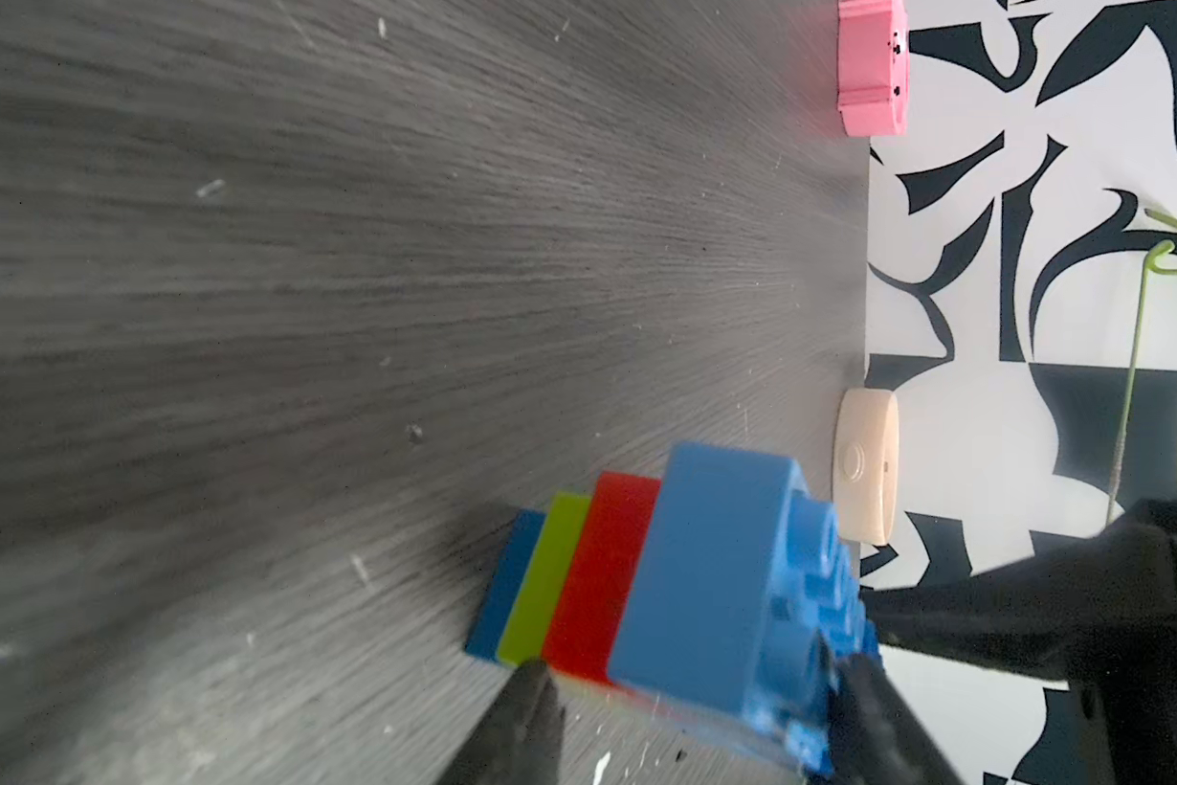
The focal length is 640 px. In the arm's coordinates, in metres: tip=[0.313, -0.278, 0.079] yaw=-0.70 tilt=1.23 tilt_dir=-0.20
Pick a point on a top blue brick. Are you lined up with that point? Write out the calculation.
Top blue brick: pixel (746, 586)
Spot straight below the gripper: (376, 624)
Gap right in the image ~ -0.003 m
Gap up in the image ~ 0.017 m
Image right, in the arm's axes = (cos(yaw), sin(yaw)) = (cos(-0.70), sin(-0.70)) = (0.765, -0.644)
Image up, in the arm's axes = (-sin(yaw), cos(yaw)) = (0.644, 0.765)
Move = gap right * image right + gap up * image up = -0.003 * (0.765, -0.644) + 0.017 * (0.644, 0.765) = (0.009, 0.015) m
Target = tip + move = (0.313, -0.278) + (0.009, 0.015) = (0.322, -0.263) m
Distance to move = sqrt(0.009**2 + 0.015**2) = 0.017 m
Lined up (within 0.02 m)? 0.017 < 0.02, so yes
